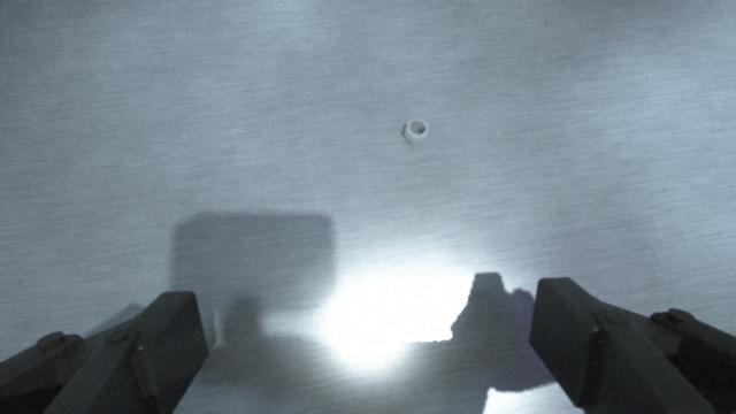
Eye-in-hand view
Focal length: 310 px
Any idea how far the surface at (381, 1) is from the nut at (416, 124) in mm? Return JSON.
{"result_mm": 76}

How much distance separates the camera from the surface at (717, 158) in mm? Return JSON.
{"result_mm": 140}

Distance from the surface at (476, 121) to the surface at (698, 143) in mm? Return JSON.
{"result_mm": 103}

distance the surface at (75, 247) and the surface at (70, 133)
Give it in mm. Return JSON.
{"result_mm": 53}

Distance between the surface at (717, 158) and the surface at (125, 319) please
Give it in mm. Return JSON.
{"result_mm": 258}

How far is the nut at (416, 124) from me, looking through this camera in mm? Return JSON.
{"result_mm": 139}

